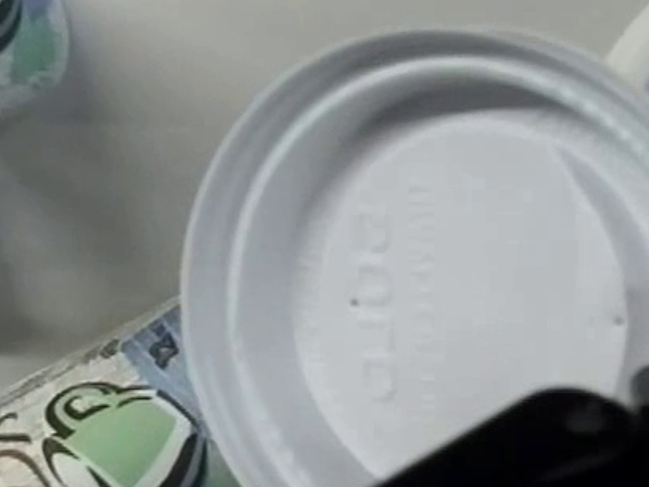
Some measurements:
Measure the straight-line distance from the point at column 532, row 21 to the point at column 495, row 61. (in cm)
16.4
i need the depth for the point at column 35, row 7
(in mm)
365
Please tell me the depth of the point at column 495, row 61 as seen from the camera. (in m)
0.193
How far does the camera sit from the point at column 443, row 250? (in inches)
7.9
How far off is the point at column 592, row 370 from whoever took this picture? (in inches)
7.6
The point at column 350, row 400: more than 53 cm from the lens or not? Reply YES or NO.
NO
